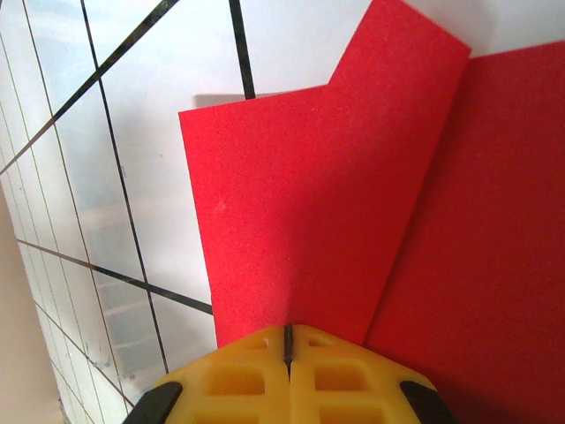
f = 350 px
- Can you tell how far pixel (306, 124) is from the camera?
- 2.9 inches.
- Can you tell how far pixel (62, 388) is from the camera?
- 21.4 inches.
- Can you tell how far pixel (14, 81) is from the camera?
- 11.4 inches.
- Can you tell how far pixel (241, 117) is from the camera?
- 3.5 inches.
